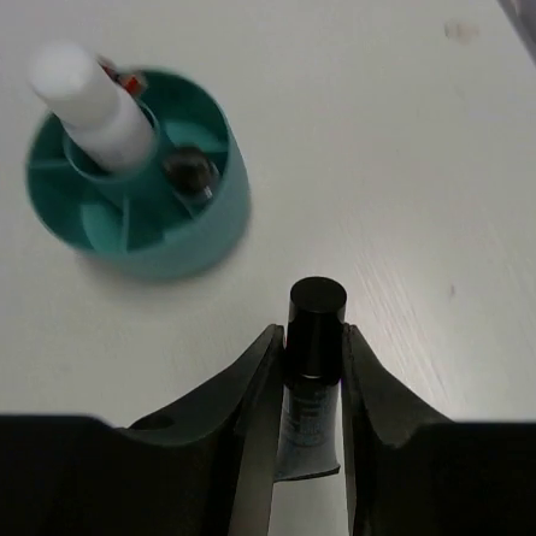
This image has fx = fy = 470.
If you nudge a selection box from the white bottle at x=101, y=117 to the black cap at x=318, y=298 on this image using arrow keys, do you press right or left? Right
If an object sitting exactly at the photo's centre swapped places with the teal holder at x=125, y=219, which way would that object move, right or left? Left
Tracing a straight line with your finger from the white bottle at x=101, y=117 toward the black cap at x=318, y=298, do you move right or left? Right
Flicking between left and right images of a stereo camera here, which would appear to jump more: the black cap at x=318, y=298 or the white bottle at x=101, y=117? The black cap
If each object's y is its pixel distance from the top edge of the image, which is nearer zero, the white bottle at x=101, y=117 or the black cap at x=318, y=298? The white bottle
